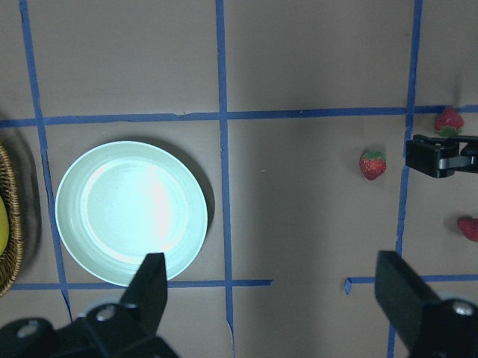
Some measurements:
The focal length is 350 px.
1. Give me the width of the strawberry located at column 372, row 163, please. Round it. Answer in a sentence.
To grasp the strawberry located at column 372, row 163, the gripper must open about 0.03 m.
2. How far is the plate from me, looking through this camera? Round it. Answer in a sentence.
The estimated depth of the plate from the camera is 0.47 m.
